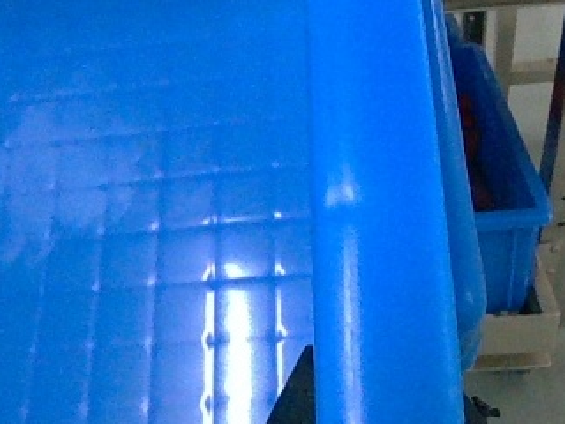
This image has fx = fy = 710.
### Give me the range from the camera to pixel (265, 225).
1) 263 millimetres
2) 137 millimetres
1) 263 millimetres

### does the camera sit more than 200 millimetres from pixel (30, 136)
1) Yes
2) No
1) Yes

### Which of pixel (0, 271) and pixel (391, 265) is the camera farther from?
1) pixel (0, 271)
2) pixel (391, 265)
1) pixel (0, 271)

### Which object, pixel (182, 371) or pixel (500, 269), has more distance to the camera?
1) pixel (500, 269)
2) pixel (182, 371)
1) pixel (500, 269)

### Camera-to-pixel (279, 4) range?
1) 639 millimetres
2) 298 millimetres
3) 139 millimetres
2) 298 millimetres

